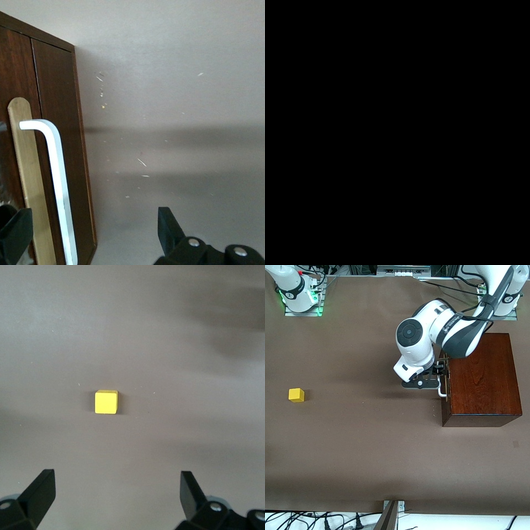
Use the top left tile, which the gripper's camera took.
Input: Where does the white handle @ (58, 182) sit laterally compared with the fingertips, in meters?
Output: 0.033 meters to the left
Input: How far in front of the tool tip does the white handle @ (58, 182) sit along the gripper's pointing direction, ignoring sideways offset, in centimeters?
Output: 2.2 centimeters
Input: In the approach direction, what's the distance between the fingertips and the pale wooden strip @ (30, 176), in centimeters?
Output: 2.5 centimeters
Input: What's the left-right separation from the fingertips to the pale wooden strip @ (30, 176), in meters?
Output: 0.058 meters to the left
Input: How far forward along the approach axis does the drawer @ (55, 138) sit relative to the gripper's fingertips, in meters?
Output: 0.019 meters
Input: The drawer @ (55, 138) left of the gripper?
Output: yep
